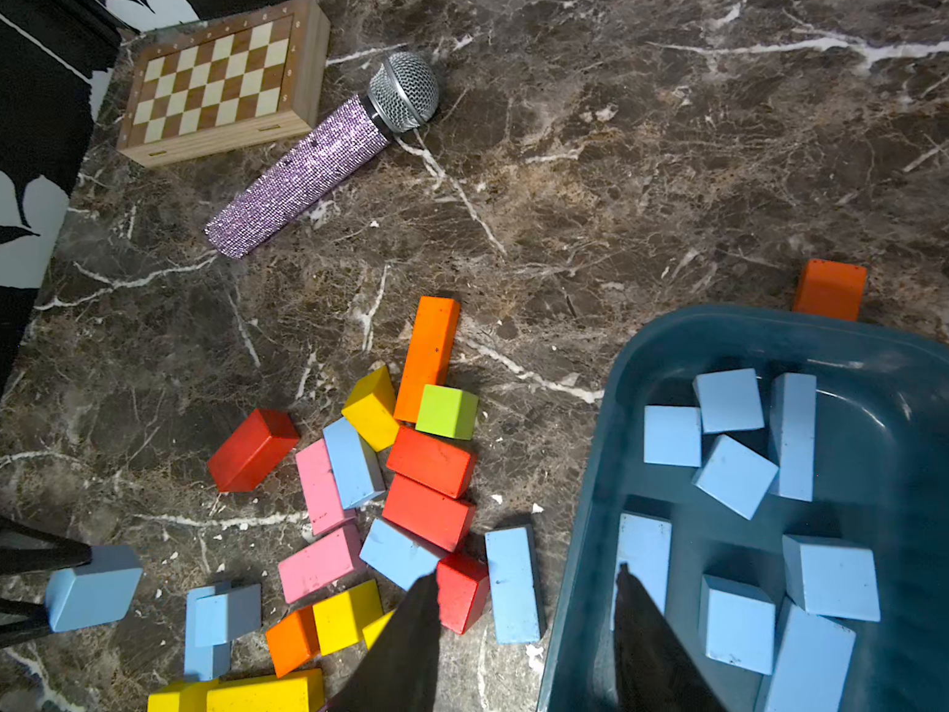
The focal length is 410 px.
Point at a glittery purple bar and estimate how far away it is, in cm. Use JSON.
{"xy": [348, 140], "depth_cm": 34.3}
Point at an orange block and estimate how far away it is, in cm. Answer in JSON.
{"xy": [430, 350], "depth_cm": 30.4}
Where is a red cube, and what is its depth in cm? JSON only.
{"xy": [266, 436], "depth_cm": 31.2}
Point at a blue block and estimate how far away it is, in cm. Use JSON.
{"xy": [91, 592], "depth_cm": 21.9}
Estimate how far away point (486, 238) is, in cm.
32.6
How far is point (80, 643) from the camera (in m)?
0.360
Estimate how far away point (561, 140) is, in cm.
32.4
